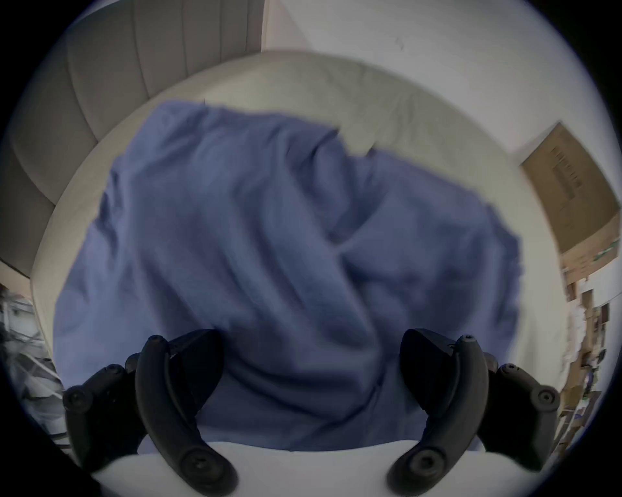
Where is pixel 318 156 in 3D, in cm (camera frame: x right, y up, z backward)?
(0.6, 7.7, -14.1)

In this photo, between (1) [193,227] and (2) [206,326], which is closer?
(2) [206,326]

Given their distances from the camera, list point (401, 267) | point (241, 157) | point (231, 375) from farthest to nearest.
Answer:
1. point (241, 157)
2. point (401, 267)
3. point (231, 375)

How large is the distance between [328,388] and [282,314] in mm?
49

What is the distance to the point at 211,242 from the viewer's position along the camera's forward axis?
109 millimetres

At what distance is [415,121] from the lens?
0.211m

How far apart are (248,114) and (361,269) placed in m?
0.202

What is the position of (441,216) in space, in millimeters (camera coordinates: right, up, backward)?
(102, 26, -121)

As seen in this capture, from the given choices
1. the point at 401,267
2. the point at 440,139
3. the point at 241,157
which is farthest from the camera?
the point at 440,139

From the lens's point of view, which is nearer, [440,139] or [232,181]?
[232,181]

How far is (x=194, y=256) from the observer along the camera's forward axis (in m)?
0.104

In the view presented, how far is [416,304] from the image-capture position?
0.334ft

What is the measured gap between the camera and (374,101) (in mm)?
220

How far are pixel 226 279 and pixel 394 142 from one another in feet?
0.692

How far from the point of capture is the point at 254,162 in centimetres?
12.9

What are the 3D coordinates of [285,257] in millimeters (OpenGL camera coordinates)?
(-14, -5, -104)

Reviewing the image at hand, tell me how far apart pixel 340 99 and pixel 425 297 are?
0.270 m

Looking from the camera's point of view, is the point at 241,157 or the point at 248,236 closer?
the point at 248,236

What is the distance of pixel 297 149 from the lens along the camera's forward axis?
0.137 m

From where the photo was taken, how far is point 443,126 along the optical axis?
0.763ft

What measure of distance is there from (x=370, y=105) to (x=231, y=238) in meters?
0.268

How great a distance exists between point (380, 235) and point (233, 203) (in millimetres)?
99

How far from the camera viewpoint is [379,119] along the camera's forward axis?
0.626ft
